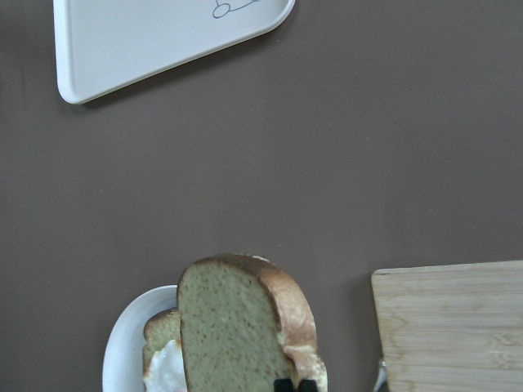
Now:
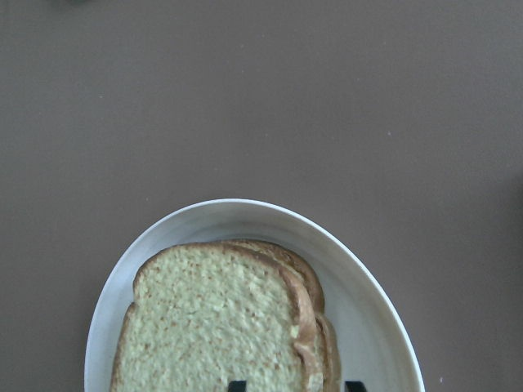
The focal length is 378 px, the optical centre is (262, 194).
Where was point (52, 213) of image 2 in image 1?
[72, 270]
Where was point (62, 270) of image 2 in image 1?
[81, 311]
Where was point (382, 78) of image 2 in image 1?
[275, 209]
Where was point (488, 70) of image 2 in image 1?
[332, 214]
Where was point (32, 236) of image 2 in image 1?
[58, 284]
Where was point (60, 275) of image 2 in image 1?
[80, 314]
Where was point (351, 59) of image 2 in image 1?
[258, 193]
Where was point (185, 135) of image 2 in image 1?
[158, 227]
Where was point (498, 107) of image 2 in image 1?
[336, 238]
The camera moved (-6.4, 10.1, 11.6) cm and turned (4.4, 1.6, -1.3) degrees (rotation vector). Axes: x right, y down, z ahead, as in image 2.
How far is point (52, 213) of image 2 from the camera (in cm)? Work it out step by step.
Match in image 1: (72, 270)
Lens distortion: small
Corrected for the turn = (72, 270) rotated by (-4.4, -1.6, 1.3) degrees = (53, 297)
Parallax in y = 297 - 213 = 84 px
Pixels from centre = 297 - 194 = 103 px
Depth = (focal length * move down - pixels from centre * move ahead) / parallax = (378 * 10.1 - 103 * 11.6) / 84 = (3817.8 - 1194.8) / 84 = 2623 / 84 = 31.2 cm
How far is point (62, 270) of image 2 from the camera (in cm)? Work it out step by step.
Match in image 1: (81, 311)
Lens distortion: small
Corrected for the turn = (81, 311) rotated by (-4.4, -1.6, 1.3) degrees = (60, 341)
Parallax in y = 341 - 270 = 71 px
Pixels from centre = 341 - 194 = 147 px
Depth = (focal length * move down - pixels from centre * move ahead) / parallax = (378 * 10.1 - 147 * 11.6) / 71 = (3817.8 - 1705.2) / 71 = 2112.6 / 71 = 29.8 cm
